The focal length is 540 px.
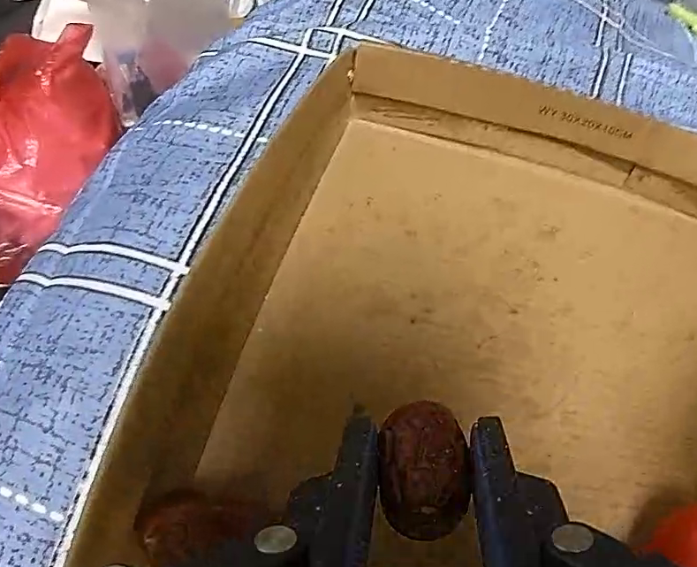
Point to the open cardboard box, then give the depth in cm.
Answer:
[551,121], 20.3 cm

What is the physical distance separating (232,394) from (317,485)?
6.1cm

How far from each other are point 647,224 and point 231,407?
18.0 centimetres

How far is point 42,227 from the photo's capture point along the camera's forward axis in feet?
1.61

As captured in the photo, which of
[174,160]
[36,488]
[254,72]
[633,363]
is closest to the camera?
[36,488]

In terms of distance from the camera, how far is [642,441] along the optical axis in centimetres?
14.6

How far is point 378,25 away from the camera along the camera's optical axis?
10.28 inches

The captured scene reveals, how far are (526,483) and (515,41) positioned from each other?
250 mm

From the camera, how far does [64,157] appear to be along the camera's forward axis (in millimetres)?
486

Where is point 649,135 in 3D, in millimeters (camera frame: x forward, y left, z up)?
(193, -122, 62)

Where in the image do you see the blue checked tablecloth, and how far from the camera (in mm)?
[498, 15], 283 mm

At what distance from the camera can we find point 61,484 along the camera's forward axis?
4.89 inches

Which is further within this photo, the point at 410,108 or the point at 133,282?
the point at 410,108

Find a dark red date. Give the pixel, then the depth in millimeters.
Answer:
(425, 466), 106 millimeters

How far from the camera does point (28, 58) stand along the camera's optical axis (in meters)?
0.46

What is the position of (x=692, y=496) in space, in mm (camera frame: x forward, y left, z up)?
(135, -105, -67)

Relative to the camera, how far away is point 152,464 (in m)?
0.12

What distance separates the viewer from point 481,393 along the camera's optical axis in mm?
154

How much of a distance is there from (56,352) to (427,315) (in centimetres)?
11.7

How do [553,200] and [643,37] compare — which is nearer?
[553,200]
